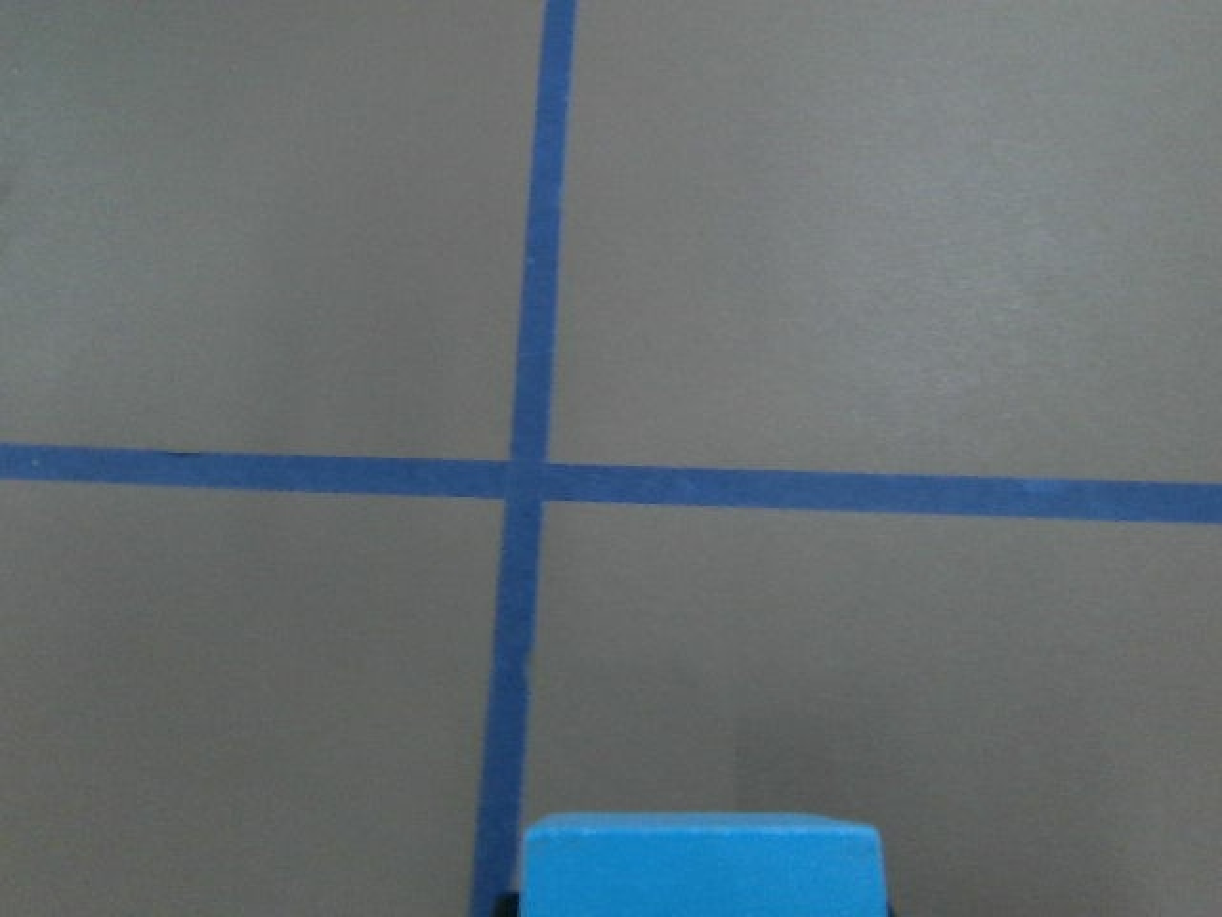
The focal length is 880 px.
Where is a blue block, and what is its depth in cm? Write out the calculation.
Pixel: (707, 864)
Edge pixels: (526, 865), (881, 865)
Apparent span = 881 - 526 = 355 px
Physical span ~ 5.2 cm
Depth = focal length * physical span / apparent span = 880 * 5.2 / 355 = 12.9 cm
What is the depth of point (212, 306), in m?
0.253
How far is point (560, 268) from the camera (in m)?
0.247
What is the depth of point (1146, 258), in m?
0.230
